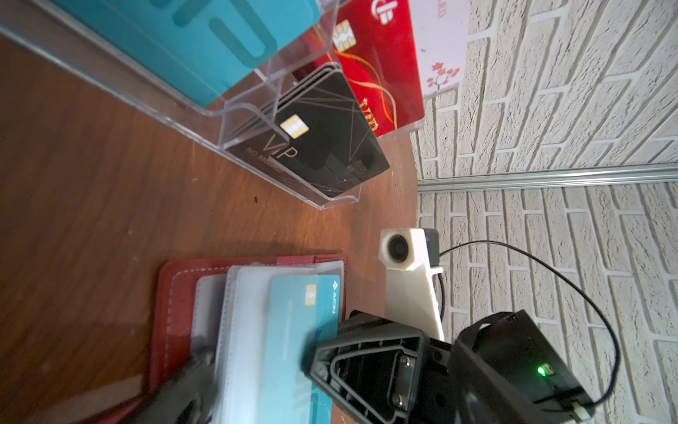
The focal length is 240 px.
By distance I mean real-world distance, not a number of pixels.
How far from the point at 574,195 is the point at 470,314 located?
412 mm

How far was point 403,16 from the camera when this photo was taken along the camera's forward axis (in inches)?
3.79

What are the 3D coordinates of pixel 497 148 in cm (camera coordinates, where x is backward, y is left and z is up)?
(-63.1, -44.0, 18.0)

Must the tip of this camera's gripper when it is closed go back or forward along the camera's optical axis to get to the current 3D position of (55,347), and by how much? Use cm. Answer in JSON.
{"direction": "back", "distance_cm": 3.4}

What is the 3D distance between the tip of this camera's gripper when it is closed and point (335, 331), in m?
0.058

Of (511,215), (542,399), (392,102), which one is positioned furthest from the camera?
(511,215)

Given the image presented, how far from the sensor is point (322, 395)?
14.0 centimetres

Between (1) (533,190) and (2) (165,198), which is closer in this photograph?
(2) (165,198)

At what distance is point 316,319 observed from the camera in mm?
138

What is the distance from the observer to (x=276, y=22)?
7.2cm

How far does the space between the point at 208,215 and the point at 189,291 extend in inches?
1.13

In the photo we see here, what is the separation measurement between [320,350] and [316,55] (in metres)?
0.129

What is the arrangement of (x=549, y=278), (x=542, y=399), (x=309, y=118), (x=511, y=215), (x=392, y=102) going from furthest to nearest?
(x=511, y=215)
(x=549, y=278)
(x=542, y=399)
(x=392, y=102)
(x=309, y=118)

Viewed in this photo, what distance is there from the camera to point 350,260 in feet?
0.802

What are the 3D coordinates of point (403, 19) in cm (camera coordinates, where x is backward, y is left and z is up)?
(-9.7, -2.9, 7.7)

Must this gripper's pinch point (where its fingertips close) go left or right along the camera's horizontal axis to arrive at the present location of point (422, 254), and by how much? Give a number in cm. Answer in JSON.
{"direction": "right", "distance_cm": 7.2}

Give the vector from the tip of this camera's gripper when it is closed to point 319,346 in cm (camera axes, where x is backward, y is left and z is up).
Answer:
(-3.5, 0.6, -1.3)

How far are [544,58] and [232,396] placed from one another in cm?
63.0

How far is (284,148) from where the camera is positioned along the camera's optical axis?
0.370 ft

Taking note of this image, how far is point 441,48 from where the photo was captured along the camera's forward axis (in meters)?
0.133

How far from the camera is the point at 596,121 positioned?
0.509 meters

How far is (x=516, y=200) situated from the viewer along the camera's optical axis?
2.268 feet

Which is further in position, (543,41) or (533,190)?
(533,190)

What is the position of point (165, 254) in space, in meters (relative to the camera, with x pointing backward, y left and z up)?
(-0.084, 0.059, -0.011)

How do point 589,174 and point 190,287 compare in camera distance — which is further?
point 589,174

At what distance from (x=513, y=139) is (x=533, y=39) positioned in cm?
24.3

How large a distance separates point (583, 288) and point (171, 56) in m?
0.832
